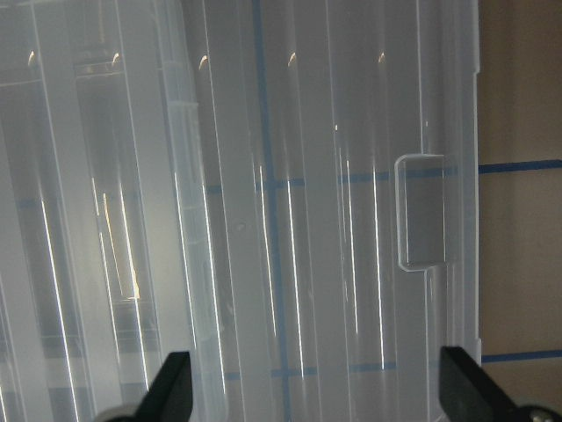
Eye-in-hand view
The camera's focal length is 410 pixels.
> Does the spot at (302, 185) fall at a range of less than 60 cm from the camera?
yes
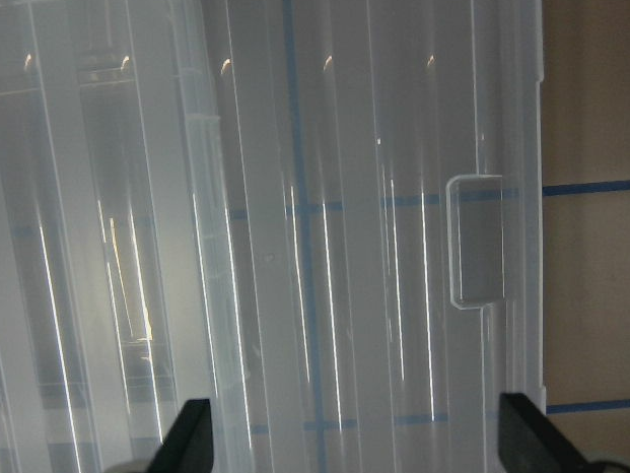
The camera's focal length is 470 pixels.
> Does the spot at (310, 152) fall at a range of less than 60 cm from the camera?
yes
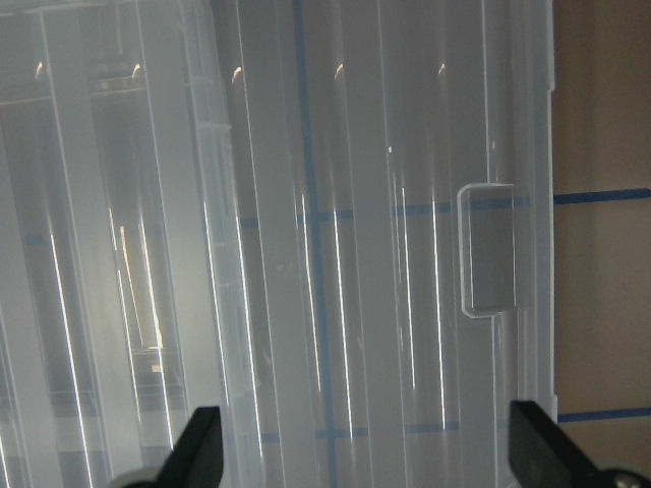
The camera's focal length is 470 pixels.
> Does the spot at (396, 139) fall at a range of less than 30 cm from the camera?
no
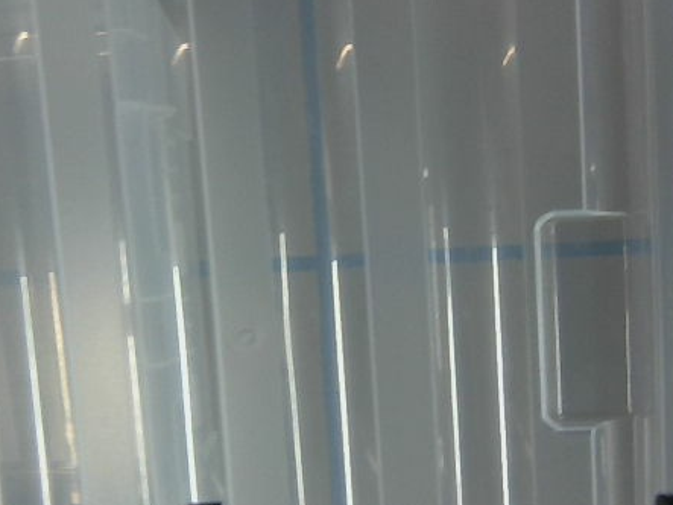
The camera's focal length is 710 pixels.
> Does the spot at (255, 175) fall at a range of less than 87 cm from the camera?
yes
